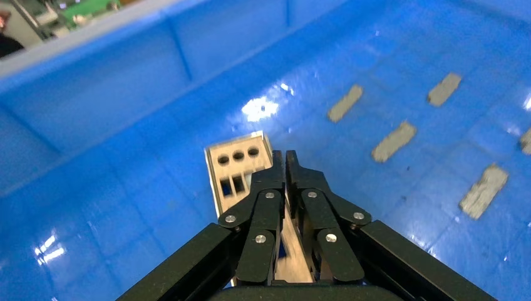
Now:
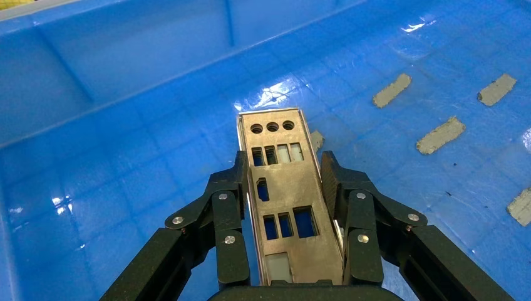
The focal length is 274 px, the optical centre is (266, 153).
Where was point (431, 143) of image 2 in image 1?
[385, 150]
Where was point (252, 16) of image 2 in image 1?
[203, 52]
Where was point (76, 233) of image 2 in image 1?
[50, 284]
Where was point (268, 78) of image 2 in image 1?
[227, 108]
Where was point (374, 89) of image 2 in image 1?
[328, 104]
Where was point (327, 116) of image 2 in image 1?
[285, 137]
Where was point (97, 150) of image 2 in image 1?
[68, 200]
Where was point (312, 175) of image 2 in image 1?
hidden
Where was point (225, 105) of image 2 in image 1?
[188, 140]
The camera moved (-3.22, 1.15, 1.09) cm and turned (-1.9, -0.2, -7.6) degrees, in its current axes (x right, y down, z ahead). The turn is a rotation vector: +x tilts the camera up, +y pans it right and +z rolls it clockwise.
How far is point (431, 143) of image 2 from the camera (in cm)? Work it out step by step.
In image 1: (385, 150)
Lens distortion: small
Corrected for the turn = (385, 150) rotated by (1.9, 0.2, 7.6) degrees = (386, 157)
Disparity in x = 386 − 431 = -45 px
Pixels from centre = 386 − 266 = 120 px
Depth = (focal length × move right − pixels from centre × move ahead) / disparity = (274 × (-3.22) − 120 × 1.09) / (-45) = (-882.28 − 130.8) / (-45) = -1013.08 / (-45) = 22.5 cm
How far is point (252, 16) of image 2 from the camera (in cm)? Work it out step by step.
In image 1: (203, 52)
Lens distortion: small
Corrected for the turn = (203, 52) rotated by (1.9, 0.2, 7.6) degrees = (218, 34)
Disparity in x = 218 − 252 = -34 px
Pixels from centre = 218 − 266 = -48 px
Depth = (focal length × move right − pixels from centre × move ahead) / disparity = (274 × (-3.22) − (-48) × 1.09) / (-34) = (-882.28 − (-52.32)) / (-34) = -829.96 / (-34) = 24.4 cm
